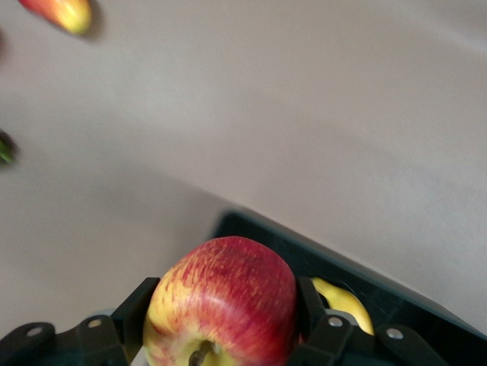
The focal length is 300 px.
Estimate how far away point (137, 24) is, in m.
0.408
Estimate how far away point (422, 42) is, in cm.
36.6
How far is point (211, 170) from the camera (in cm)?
40.8
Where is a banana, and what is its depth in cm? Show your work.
Position in the image: (340, 299)
Opposite edges: (312, 280), (371, 322)
Size in the image = √((371 - 312)² + (322 - 280)²) = 72 px
Physical size ≈ 8.7 cm
Depth = focal length · physical size / size in the image = 300 · 8.7 / 72 = 36.2 cm
